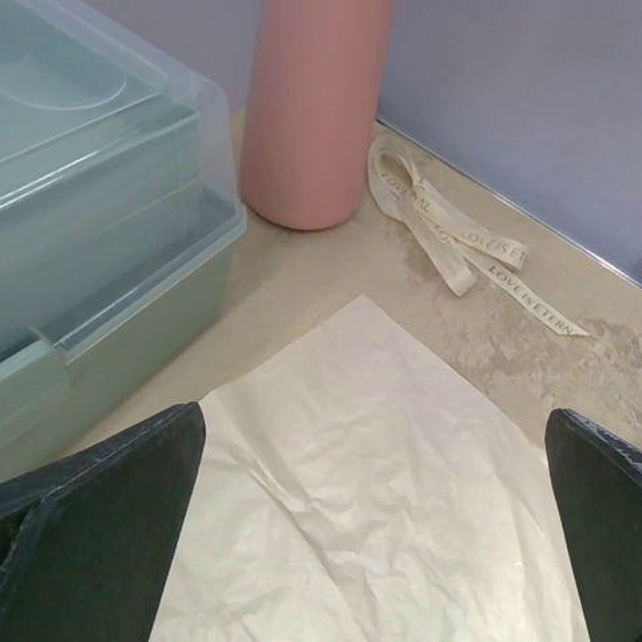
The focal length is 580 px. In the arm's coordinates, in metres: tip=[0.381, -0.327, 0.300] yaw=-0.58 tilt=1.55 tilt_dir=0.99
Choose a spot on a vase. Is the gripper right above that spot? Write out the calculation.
Vase: at (316, 109)
Going straight down, the gripper lands: below the picture
Error right in the picture ≈ -0.039 m
Error up in the picture ≈ 0.370 m
Picture right, in the arm's axes = (cos(yaw), sin(yaw)) = (cos(-0.58), sin(-0.58)) = (0.836, -0.548)
Picture up, in the arm's axes = (-sin(yaw), cos(yaw)) = (0.548, 0.836)
Move = error right × picture right + error up × picture up = -0.039 × (0.836, -0.548) + 0.370 × (0.548, 0.836) = (0.170, 0.331) m
Target = tip + move = (0.381, -0.327) + (0.170, 0.331) = (0.551, 0.004) m
Distance to move = √(0.170² + 0.331²) = 0.372 m
Lined up (within 0.02 m)? 0.372 ≥ 0.02, so no
